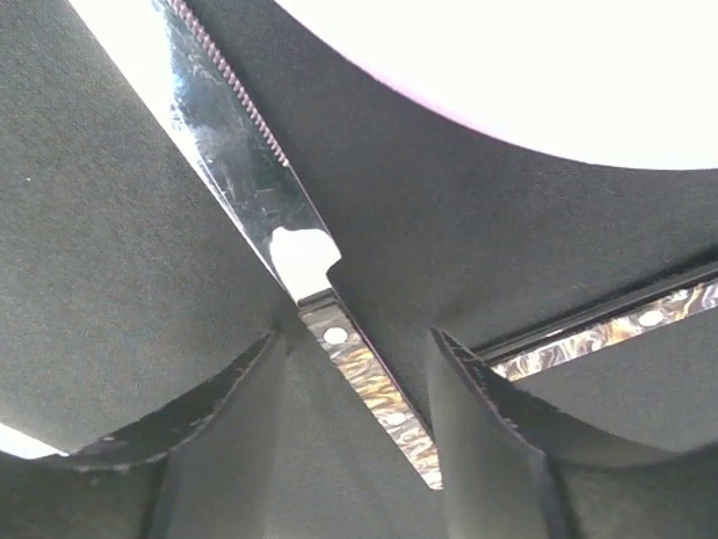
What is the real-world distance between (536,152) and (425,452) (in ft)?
0.386

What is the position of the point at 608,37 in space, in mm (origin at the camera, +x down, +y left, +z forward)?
(-38, -40, 86)

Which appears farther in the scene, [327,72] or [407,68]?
[327,72]

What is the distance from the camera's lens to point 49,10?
8.8 cm

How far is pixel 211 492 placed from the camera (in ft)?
0.251

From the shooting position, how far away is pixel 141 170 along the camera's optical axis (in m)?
0.108

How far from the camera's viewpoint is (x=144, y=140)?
0.342 ft

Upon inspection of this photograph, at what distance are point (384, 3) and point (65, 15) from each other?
2.16 inches

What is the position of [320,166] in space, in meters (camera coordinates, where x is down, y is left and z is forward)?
(-0.022, 0.008, 0.111)

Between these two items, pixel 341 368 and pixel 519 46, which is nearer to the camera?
pixel 519 46

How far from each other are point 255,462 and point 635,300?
108 mm

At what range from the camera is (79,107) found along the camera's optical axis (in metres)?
0.099

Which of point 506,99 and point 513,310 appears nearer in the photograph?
point 506,99

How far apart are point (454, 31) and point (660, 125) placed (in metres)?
0.039

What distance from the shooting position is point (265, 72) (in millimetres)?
98

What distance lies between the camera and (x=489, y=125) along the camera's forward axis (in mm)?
81

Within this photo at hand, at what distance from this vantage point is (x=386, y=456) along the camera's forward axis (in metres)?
0.193

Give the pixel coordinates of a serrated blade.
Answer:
(249, 181)
